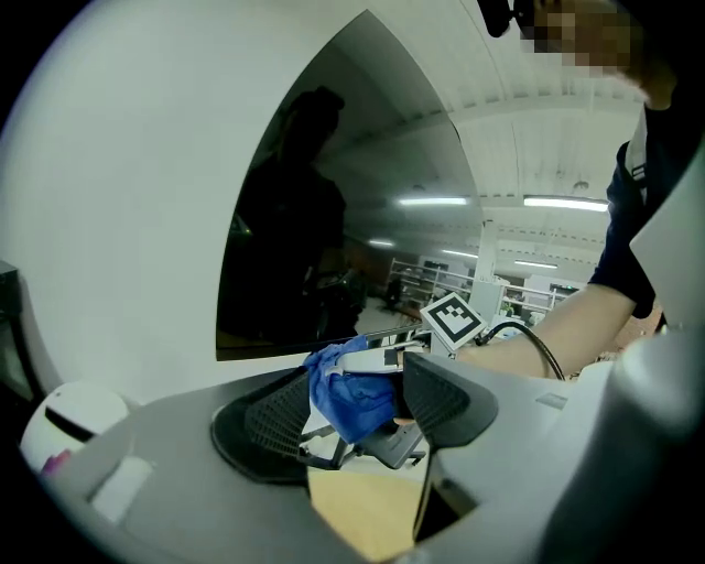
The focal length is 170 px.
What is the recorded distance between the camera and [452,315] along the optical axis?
194 mm

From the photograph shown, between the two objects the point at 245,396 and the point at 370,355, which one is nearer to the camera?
the point at 245,396

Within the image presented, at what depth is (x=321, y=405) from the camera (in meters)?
0.168

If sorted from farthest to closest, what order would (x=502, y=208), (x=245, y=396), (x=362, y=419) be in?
1. (x=502, y=208)
2. (x=362, y=419)
3. (x=245, y=396)

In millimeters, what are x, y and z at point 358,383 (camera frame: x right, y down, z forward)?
(2, 122, 172)

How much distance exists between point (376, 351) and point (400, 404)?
0.075 metres

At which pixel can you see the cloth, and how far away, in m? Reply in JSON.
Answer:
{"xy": [353, 391], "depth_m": 0.167}

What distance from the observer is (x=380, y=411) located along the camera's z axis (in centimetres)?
15.4

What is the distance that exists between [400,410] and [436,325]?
0.116 m

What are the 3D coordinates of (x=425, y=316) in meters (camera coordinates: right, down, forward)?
(0.087, 0.048, 0.197)

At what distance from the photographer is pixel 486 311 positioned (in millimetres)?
2222

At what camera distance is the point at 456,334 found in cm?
17.4

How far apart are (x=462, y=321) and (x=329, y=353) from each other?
0.173 meters

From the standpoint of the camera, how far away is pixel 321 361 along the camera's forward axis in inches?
7.62

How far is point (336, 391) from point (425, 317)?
0.456 ft

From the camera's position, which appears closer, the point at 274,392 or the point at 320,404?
the point at 274,392

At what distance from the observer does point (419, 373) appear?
78 mm

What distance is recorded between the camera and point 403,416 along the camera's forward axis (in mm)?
175
